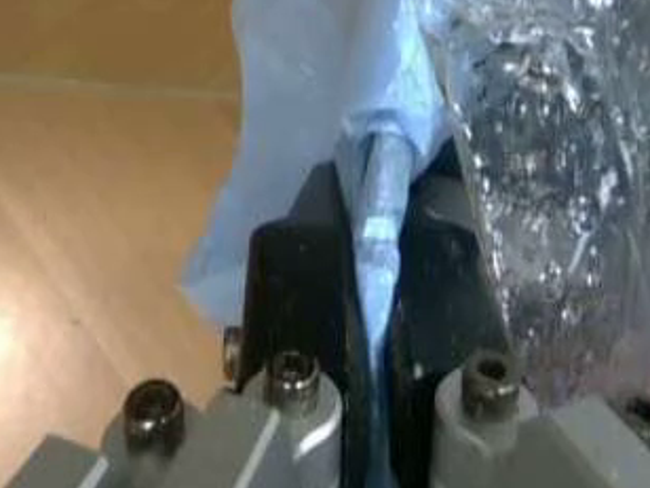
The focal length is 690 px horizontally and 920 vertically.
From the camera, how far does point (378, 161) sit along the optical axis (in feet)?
0.336

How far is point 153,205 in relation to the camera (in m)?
0.456

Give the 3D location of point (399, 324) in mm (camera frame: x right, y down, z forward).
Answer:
(10, 8, 96)

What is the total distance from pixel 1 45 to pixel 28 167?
69 mm

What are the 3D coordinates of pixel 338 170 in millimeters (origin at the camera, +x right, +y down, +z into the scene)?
(2, -9, 111)

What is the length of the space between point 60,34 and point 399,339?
43.1cm

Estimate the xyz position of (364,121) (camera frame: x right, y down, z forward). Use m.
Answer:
(0.006, -0.014, 0.106)

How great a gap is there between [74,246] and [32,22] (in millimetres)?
124

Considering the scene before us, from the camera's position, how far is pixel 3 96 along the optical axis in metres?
0.446

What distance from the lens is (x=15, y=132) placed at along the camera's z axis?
0.444m

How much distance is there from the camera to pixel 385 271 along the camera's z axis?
9.7 cm

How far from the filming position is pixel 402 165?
0.342 feet

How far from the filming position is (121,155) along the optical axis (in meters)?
0.457

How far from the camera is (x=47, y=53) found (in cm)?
45.7

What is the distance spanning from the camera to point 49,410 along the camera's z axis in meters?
0.422
